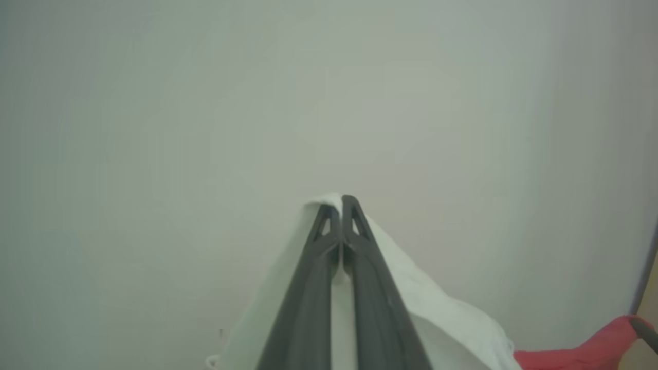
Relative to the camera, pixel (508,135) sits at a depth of 46.2cm.
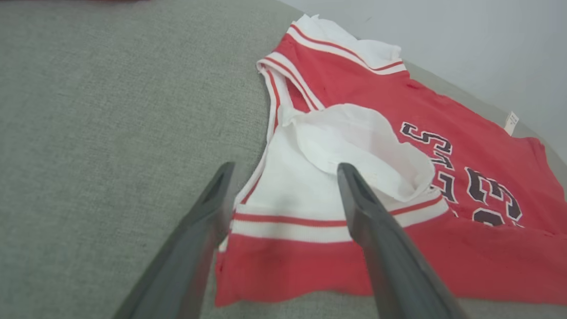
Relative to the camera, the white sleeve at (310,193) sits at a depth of 15.9cm.
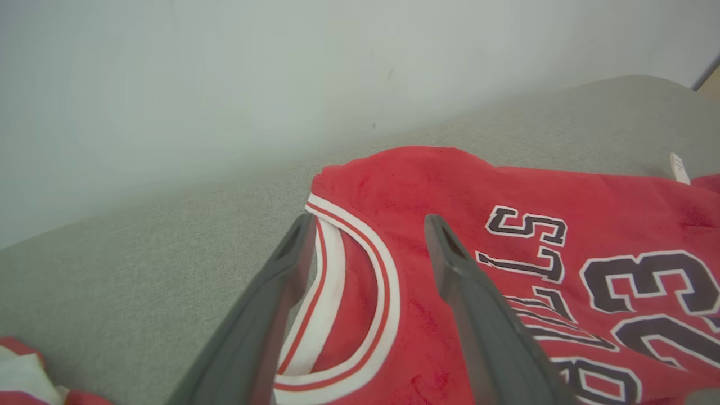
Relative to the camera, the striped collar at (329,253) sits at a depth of 21.8cm.
